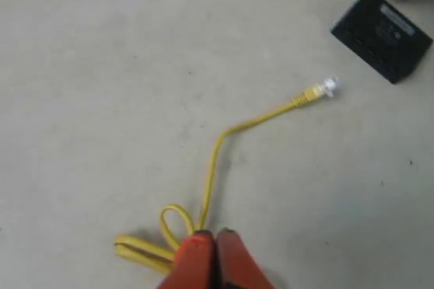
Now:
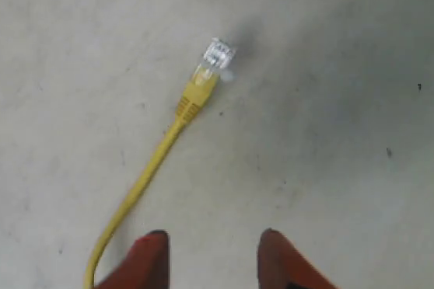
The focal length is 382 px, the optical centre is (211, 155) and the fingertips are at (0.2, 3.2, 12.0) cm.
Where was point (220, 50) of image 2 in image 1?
[332, 80]
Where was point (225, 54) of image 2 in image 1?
[334, 83]
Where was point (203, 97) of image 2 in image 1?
[313, 97]
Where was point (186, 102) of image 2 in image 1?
[302, 95]
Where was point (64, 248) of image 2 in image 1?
[204, 126]
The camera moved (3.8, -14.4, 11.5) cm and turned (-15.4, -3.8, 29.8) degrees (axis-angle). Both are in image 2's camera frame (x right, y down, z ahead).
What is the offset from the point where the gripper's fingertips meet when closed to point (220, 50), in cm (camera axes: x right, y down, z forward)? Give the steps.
In image 1: (332, 80)
Lens distortion: small
With the camera's turn undone = (332, 80) rotated by (15.4, 3.8, -29.8) degrees = (286, -101)
Parallax in y = -101 − 50 = -151 px
Pixels from centre = -101 − 155 = -256 px
Depth = (focal length × move down − pixels from centre × move ahead) / parallax = (382 × (-14.4) − (-256) × 11.5) / (-151) = (-5500.8 − (-2944)) / (-151) = -2556.8 / (-151) = 16.9 cm
Right of the camera = (x − centre x) × depth / focal length = (220 − 211) × 16.9 / 382 = 0.4 cm
Down from the camera = (y − centre y) × depth / focal length = (50 − 155) × 16.9 / 382 = -4.6 cm
From the fingertips = (right, down, depth) − fingertips = (0.4, -4.6, 16.9) − (0.2, 3.2, 12.0) = (0.2, -7.8, 4.9) cm
If I closed now, would that point be between the fingertips? no
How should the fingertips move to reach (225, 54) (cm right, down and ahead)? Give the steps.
In image 1: (334, 83)
Lens distortion: small
With the camera's turn undone = (334, 83) rotated by (15.4, 3.8, -29.8) degrees = (289, -99)
Parallax in y = -99 − 54 = -153 px
Pixels from centre = -99 − 155 = -254 px
Depth = (focal length × move down − pixels from centre × move ahead) / parallax = (382 × (-14.4) − (-254) × 11.5) / (-153) = (-5500.8 − (-2921)) / (-153) = -2579.8 / (-153) = 16.9 cm
Right of the camera = (x − centre x) × depth / focal length = (225 − 211) × 16.9 / 382 = 0.6 cm
Down from the camera = (y − centre y) × depth / focal length = (54 − 155) × 16.9 / 382 = -4.5 cm
From the fingertips = (right, down, depth) − fingertips = (0.6, -4.5, 16.9) − (0.2, 3.2, 12.0) = (0.4, -7.7, 4.9) cm
If I closed now, would that point be between the fingertips? no
